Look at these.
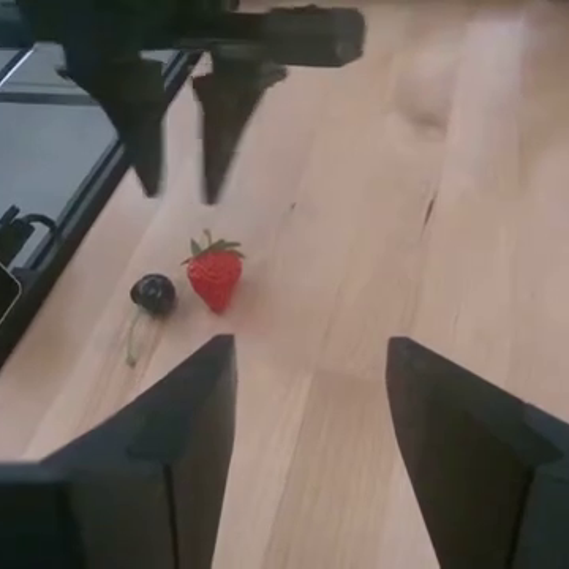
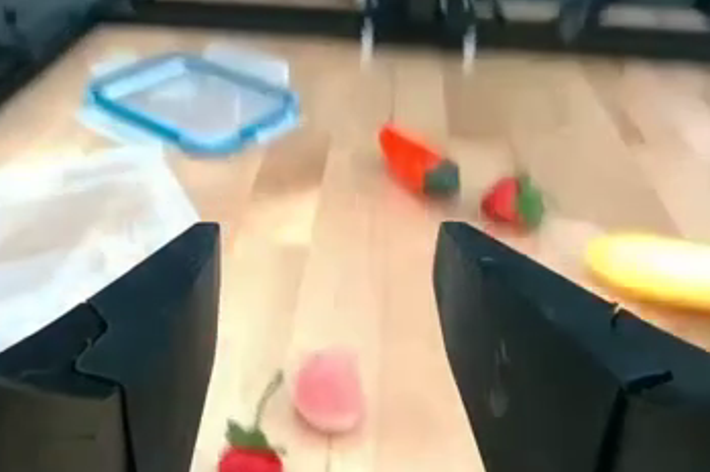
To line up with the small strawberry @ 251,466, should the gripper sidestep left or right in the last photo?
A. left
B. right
A
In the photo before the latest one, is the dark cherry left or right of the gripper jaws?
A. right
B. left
B
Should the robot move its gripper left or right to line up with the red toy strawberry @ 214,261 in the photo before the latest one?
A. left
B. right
A
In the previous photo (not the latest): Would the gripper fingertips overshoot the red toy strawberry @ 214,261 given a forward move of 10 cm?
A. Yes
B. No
B
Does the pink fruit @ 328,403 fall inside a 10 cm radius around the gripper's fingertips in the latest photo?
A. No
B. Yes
A
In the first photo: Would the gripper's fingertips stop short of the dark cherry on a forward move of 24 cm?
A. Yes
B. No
B
